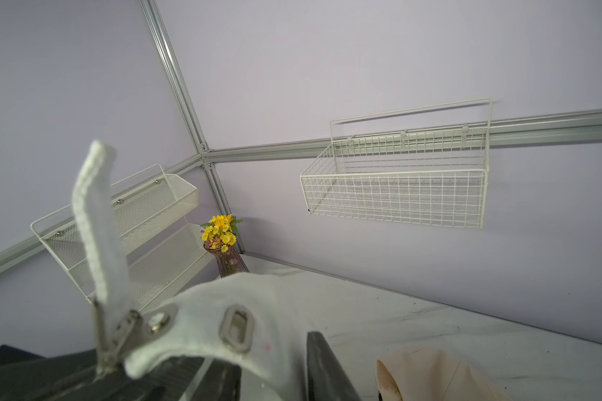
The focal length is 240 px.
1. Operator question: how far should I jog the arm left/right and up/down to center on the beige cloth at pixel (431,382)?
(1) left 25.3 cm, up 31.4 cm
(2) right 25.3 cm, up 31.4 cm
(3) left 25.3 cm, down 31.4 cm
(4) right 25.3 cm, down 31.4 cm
4
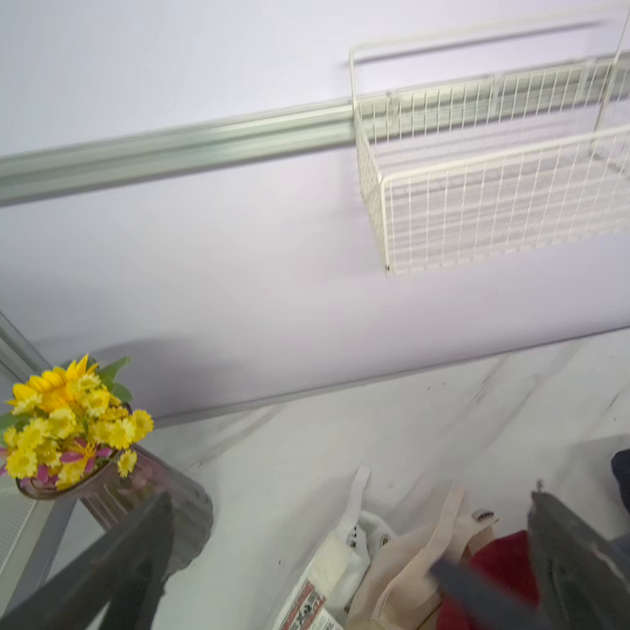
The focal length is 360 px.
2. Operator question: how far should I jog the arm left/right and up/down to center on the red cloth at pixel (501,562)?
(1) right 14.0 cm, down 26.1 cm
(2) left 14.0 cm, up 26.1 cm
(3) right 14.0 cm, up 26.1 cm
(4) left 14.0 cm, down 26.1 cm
1
